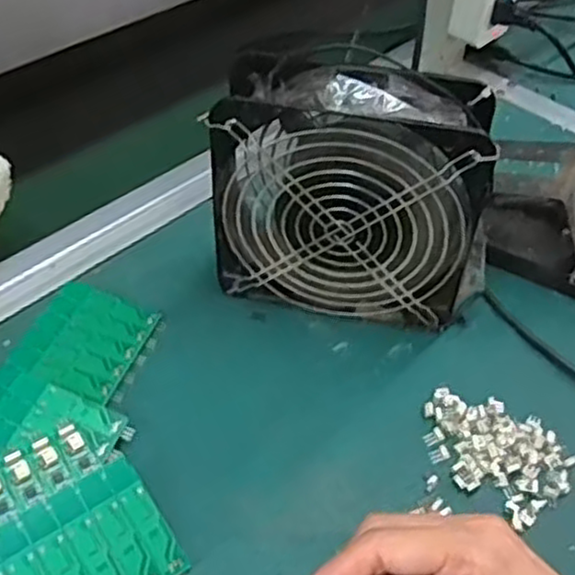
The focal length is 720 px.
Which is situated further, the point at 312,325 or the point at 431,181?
the point at 312,325

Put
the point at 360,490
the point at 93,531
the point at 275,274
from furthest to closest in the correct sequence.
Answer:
1. the point at 275,274
2. the point at 360,490
3. the point at 93,531

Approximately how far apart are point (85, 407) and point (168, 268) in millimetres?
124

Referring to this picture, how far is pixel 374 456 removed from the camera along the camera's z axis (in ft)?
1.306

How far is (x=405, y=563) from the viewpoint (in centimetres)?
27.5

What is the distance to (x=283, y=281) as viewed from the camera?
452 mm

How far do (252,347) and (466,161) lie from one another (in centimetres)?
17.2

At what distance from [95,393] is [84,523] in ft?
0.281

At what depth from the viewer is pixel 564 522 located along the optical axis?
375 mm

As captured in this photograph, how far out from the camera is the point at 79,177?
547mm

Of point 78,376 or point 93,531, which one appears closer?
point 93,531

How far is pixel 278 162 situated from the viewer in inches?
15.38

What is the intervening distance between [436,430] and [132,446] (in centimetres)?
16.8

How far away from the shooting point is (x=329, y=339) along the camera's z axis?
454 mm

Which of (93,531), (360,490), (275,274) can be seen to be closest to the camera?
(93,531)

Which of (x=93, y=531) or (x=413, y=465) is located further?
(x=413, y=465)

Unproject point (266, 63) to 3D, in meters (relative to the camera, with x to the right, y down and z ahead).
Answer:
(-0.012, -0.125, 0.404)

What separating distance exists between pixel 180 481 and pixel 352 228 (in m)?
0.166

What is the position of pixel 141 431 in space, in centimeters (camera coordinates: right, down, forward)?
(-8.0, 8.0, 40.5)

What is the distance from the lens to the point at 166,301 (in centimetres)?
47.0

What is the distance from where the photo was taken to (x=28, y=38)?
2.117 feet

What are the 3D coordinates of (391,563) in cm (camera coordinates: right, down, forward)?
(4.0, 10.5, 27.7)

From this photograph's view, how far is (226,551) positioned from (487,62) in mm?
521
